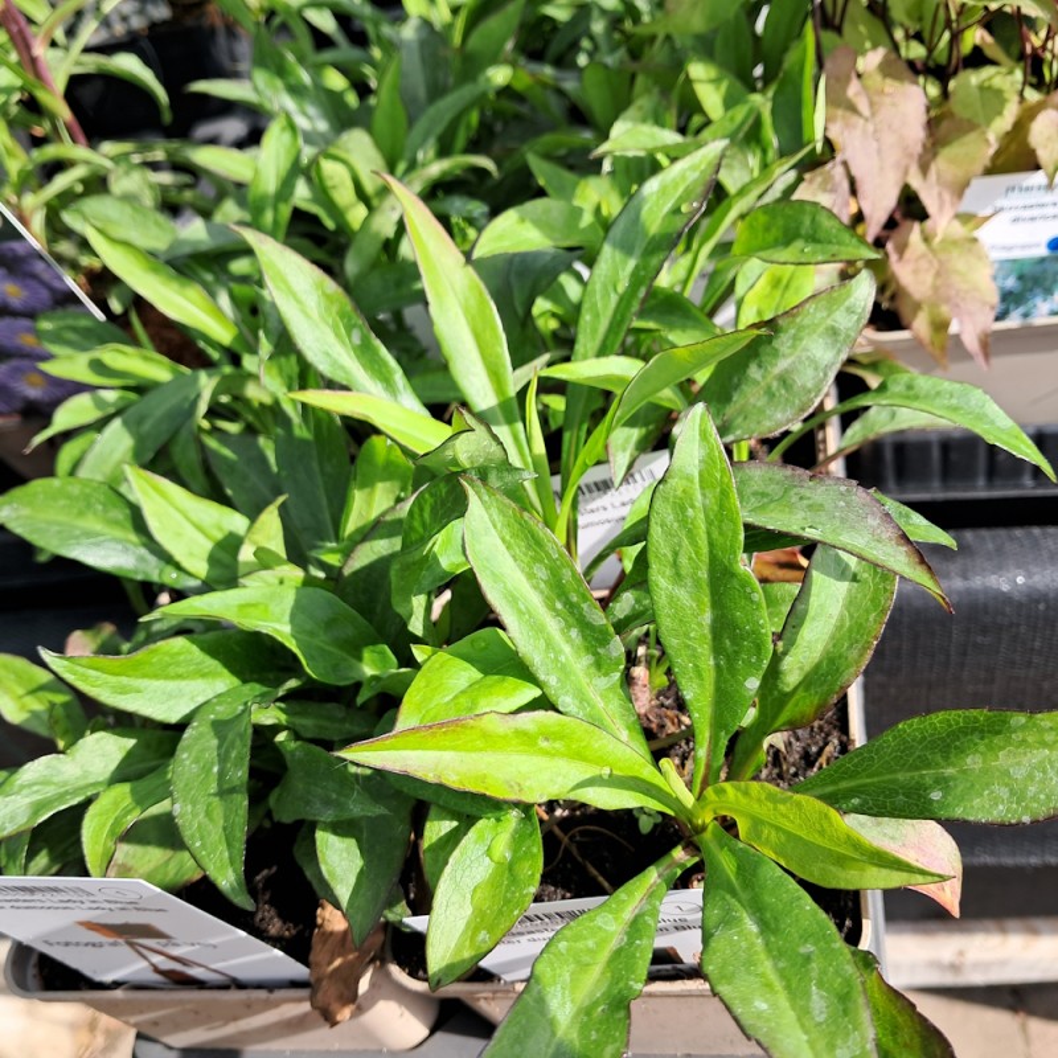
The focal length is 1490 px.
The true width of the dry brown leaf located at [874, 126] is 1.2 in.
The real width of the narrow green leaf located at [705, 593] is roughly 0.9 in.
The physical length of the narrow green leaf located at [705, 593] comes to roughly 3.2 in.
